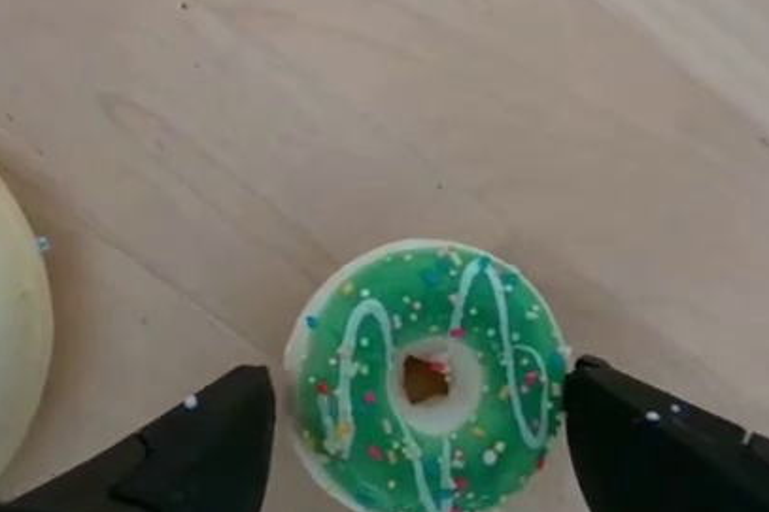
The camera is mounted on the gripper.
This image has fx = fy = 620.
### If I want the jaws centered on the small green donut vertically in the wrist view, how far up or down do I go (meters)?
0.009 metres up

